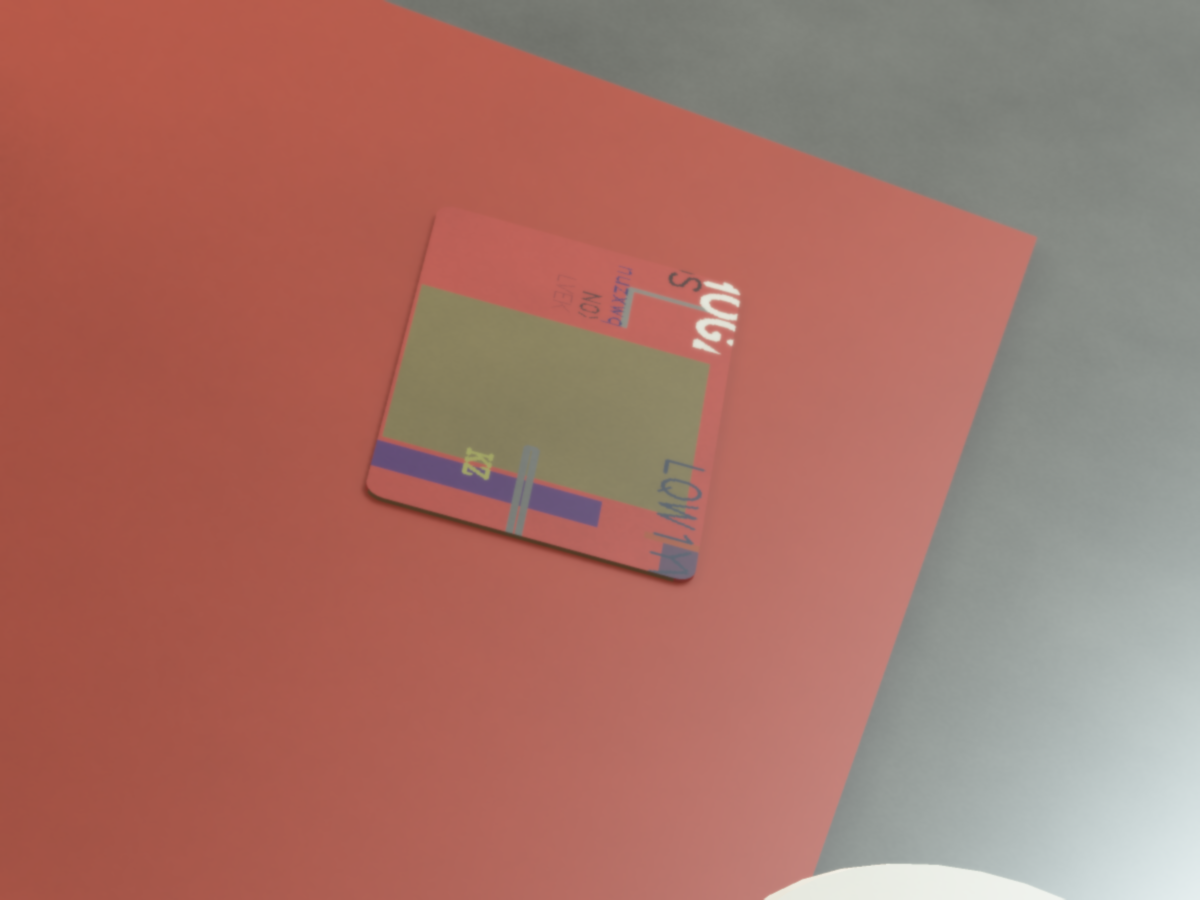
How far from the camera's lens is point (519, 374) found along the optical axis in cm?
80.3

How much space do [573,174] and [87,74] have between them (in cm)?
8.7

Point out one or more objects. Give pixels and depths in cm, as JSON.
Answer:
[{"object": "card", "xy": [558, 395], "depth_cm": 80.1}]

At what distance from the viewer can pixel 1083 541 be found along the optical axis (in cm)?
81.2

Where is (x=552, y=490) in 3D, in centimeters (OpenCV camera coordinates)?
(-0.8, 0.6, 78.0)

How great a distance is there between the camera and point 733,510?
790 mm

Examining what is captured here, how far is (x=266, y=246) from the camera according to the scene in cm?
81.6

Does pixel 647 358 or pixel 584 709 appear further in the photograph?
pixel 647 358

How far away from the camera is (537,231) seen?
0.84 metres

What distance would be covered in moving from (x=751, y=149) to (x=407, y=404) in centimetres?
11.6

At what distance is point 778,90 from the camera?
2.958ft

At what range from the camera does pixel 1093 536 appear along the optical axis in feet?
2.67

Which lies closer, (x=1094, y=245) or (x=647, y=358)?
(x=647, y=358)

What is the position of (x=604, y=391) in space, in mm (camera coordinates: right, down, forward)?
(1, -10, 806)

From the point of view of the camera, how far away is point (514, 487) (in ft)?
2.55

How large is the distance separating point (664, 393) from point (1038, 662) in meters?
0.08

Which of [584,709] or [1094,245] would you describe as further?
[1094,245]

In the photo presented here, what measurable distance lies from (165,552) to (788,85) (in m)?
0.21
